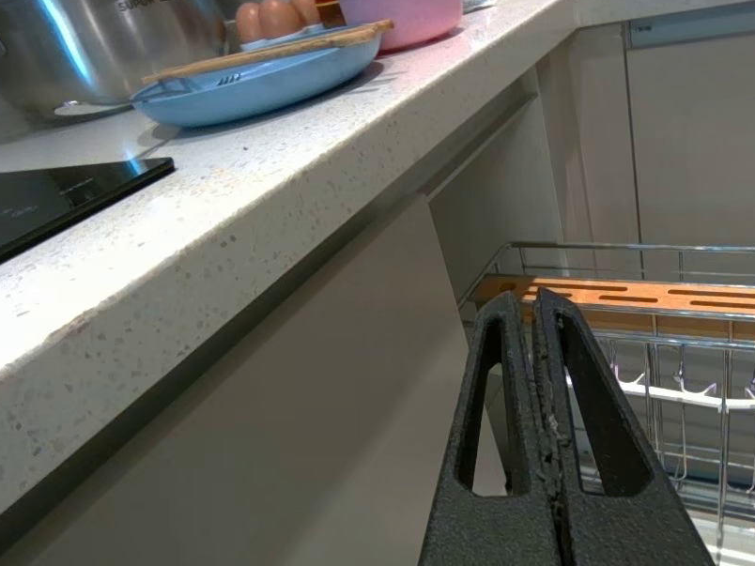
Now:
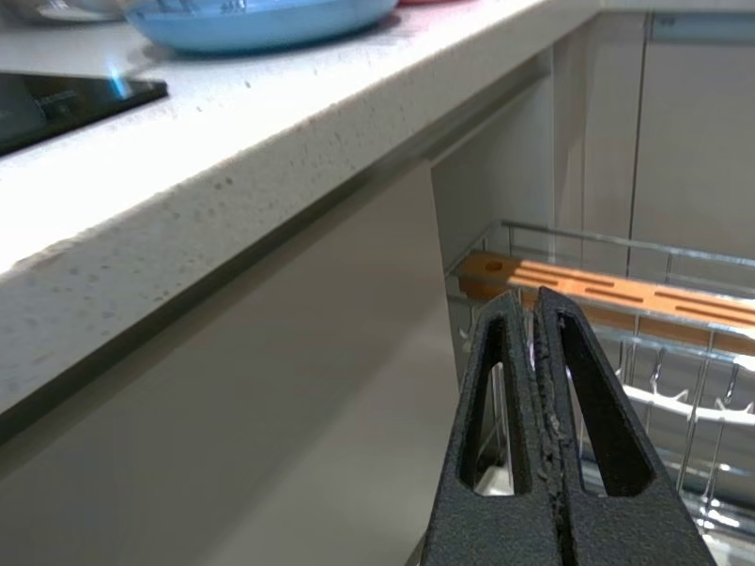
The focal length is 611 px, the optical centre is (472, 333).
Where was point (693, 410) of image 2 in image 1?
[723, 402]
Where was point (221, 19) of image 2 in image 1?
[215, 92]
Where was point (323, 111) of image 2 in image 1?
[314, 162]
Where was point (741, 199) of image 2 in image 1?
[744, 188]
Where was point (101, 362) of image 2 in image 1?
[137, 419]
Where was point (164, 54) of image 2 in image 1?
[171, 132]
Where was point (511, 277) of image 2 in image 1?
[525, 295]
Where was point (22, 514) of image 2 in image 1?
out of view
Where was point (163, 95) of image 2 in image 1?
[171, 169]
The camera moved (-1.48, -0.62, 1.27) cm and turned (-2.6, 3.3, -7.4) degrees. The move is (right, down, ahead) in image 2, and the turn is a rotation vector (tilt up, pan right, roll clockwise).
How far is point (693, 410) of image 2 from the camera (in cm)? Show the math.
Match in image 1: (723, 402)
Lens distortion: small
With the camera's turn undone = (723, 402) rotated by (2.6, -3.3, 7.4) degrees = (673, 402)
Parallax in x = 673 - 693 = -20 px
Pixels from centre = 673 - 472 = 201 px
Depth = (focal length * move right - pixels from centre * move ahead) / parallax = (611 * (-1.48) - 201 * 1.27) / (-20) = (-904.28 - 255.27) / (-20) = -1159.55 / (-20) = 58.0 cm
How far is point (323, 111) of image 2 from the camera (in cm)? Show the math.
Match in image 1: (314, 162)
Lens distortion: small
With the camera's turn undone = (314, 162) rotated by (2.6, -3.3, 7.4) degrees = (299, 107)
Parallax in x = 299 - 323 = -24 px
Pixels from centre = 299 - 472 = -173 px
Depth = (focal length * move right - pixels from centre * move ahead) / parallax = (611 * (-1.48) - (-173) * 1.27) / (-24) = (-904.28 - (-219.71)) / (-24) = -684.57 / (-24) = 28.5 cm
